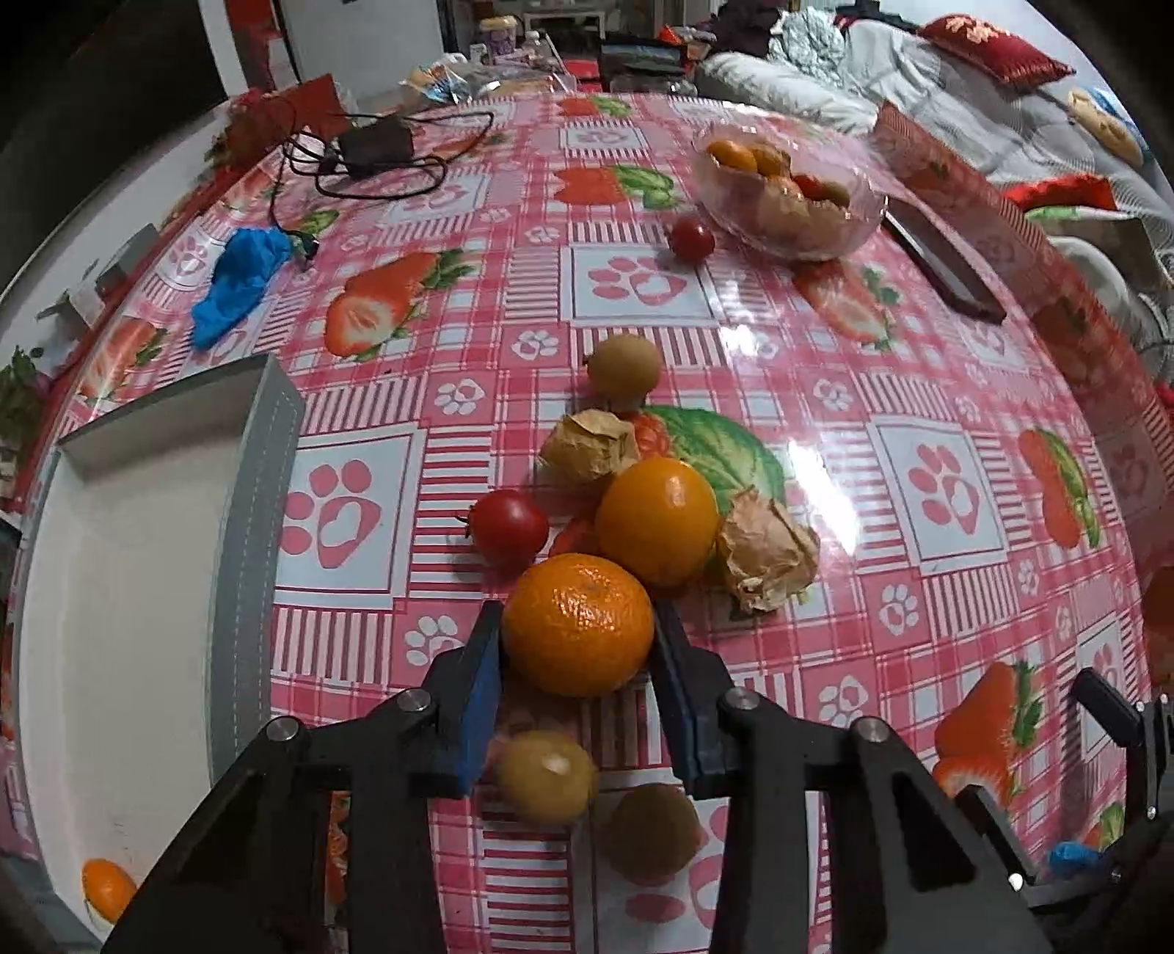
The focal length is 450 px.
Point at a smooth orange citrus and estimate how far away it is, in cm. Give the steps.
Position in the image: (655, 519)
Edge pixels: (609, 485), (712, 556)
Apparent span = sqrt((712 - 609)^2 + (556 - 485)^2) = 125 px
True span ≈ 3.4 cm
Distance = focal length * true span / apparent span = 450 * 3.4 / 125 = 12.2 cm
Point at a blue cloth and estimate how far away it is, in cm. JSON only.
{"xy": [239, 276], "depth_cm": 21.9}
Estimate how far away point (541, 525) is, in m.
0.131
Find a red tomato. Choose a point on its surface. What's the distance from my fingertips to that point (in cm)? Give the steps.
Where the fingertips would meet: at (575, 618), depth ≈ 13.1 cm
Red tomato: at (508, 525), depth ≈ 12.7 cm
Ahead = object depth - fingertip depth = 12.7 - 13.1 = -0.4 cm
Right of the fingertips ≈ -1.9 cm
Down from the fingertips ≈ -2.8 cm
Total distance = sqrt(ahead^2 + right^2 + down^2) = sqrt((-0.4)^2 + (-1.9)^2 + (-2.8)^2) = 3.4 cm
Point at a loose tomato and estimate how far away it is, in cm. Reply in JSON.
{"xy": [692, 239], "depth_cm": 19.6}
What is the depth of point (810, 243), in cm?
19.5
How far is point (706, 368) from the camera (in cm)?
17.4
